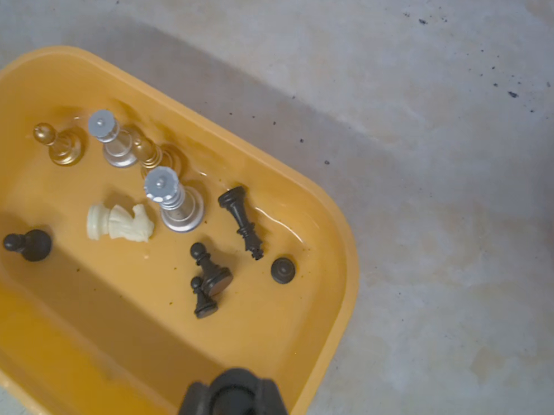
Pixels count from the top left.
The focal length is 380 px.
If the camera rolled a half turn around its lens axis, which side of the image would the black pawn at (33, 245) be on, left or right? -> Right
If I poke the black pawn on its right side, will it slide toward the centre of the photo? -> No
